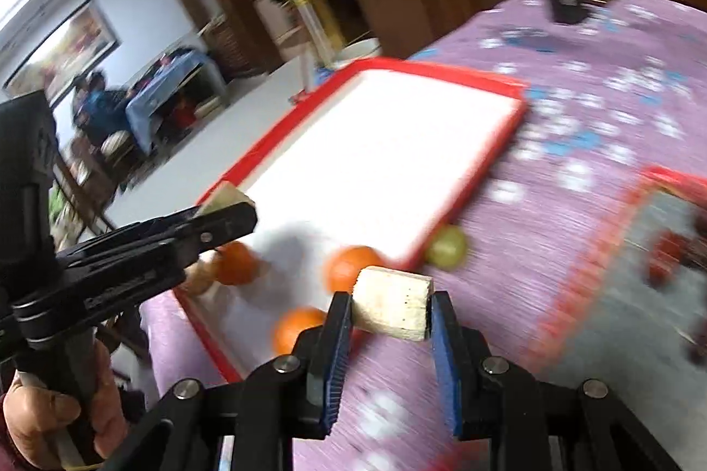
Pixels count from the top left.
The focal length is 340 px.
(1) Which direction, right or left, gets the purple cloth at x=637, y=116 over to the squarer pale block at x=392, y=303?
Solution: left
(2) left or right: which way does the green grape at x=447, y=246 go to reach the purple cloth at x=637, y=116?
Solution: right
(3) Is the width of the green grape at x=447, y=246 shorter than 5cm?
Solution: yes
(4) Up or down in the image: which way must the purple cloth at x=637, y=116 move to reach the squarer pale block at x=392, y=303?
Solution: down
